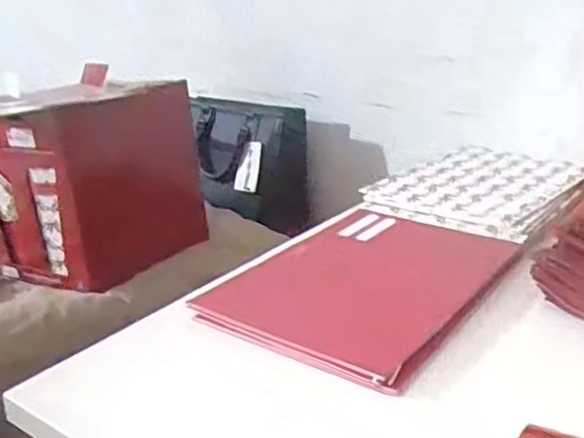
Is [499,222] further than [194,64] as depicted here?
No

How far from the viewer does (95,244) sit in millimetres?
821

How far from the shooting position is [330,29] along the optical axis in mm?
1092

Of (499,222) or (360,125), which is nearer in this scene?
(499,222)

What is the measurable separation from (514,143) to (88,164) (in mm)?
576

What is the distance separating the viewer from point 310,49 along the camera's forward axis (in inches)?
44.24

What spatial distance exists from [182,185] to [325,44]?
0.360 metres

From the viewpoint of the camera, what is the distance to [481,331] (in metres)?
0.495

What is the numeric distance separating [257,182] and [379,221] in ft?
1.486

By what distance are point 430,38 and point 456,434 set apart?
2.323 feet

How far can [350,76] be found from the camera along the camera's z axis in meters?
1.102

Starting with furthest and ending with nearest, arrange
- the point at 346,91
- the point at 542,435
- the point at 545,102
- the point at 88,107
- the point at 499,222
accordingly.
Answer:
the point at 346,91
the point at 545,102
the point at 88,107
the point at 499,222
the point at 542,435

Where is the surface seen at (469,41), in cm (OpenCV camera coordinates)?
(24.7, -24.8, 93.7)

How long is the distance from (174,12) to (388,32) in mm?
392

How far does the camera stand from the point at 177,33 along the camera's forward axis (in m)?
1.190

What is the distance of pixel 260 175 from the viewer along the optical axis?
1.099m

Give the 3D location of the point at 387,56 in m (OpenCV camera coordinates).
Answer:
(0.148, -0.254, 1.042)

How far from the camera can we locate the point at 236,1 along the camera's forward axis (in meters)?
1.144

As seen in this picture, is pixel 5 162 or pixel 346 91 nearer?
pixel 5 162

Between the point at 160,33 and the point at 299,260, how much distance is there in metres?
0.759

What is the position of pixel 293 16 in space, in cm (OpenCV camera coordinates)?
(0.2, -34.2, 111.6)

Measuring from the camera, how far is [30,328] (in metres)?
0.735

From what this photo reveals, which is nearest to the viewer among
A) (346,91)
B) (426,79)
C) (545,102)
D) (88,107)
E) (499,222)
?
(499,222)
